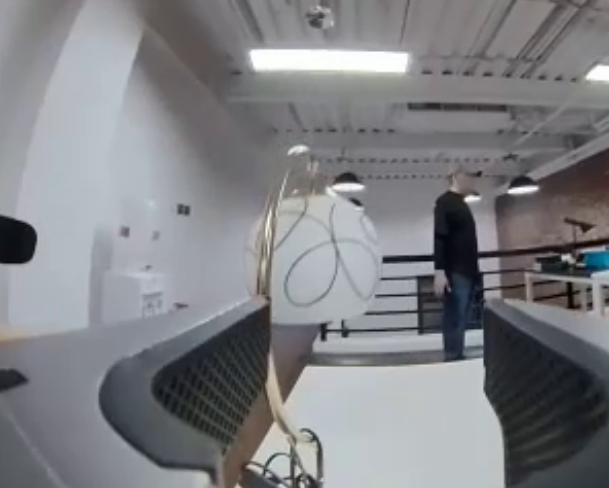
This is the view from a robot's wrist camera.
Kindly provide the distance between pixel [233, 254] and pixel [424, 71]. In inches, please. 134
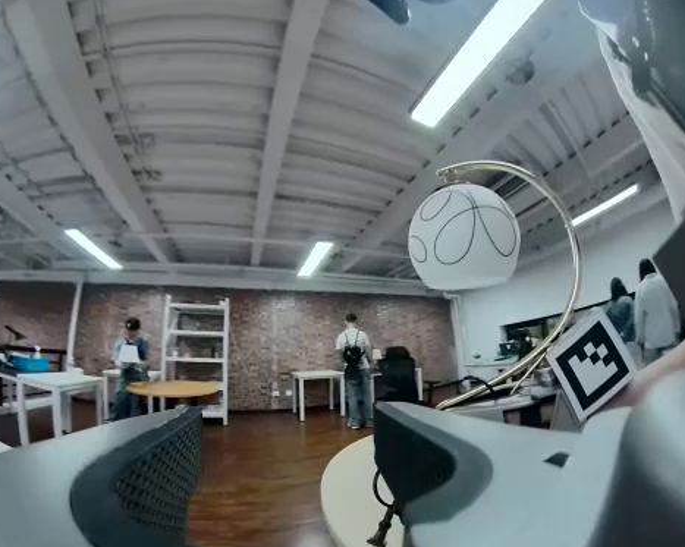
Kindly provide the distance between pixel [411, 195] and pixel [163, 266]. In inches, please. 161
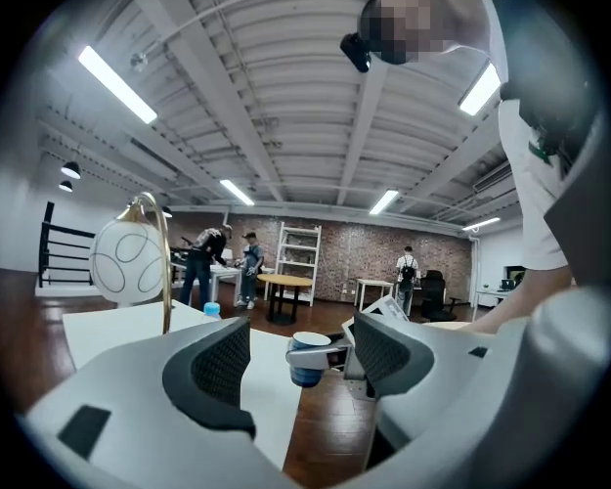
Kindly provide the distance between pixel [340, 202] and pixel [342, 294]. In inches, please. 103
